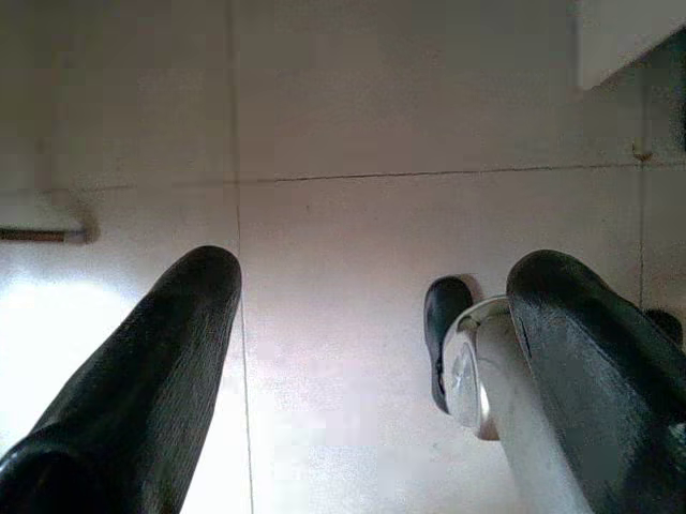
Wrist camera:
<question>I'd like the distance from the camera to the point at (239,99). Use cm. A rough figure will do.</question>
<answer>Roughly 63 cm.</answer>
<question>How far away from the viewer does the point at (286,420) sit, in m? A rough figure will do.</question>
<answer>Roughly 0.64 m.</answer>
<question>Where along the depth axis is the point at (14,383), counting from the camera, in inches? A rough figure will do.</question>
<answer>Roughly 27 in.</answer>
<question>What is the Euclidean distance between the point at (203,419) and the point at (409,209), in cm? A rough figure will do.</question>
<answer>Roughly 55 cm.</answer>
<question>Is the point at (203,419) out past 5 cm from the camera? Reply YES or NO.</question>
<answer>YES.</answer>
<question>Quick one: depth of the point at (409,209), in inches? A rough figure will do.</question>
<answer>Roughly 24 in.</answer>
